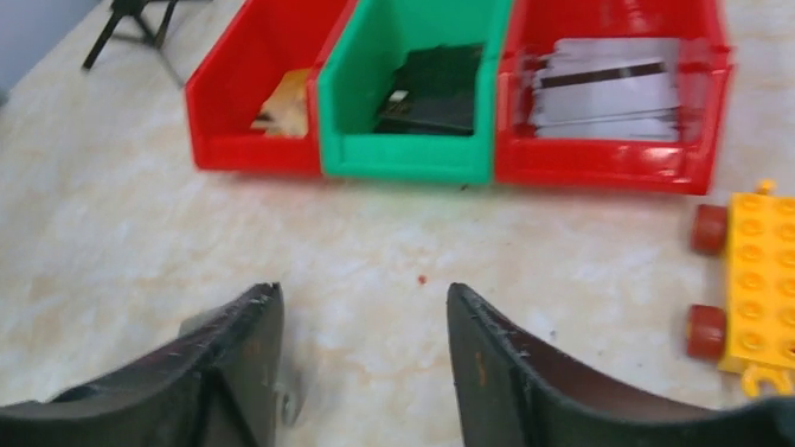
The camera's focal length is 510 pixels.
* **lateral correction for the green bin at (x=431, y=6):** Right
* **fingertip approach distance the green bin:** 33.1cm
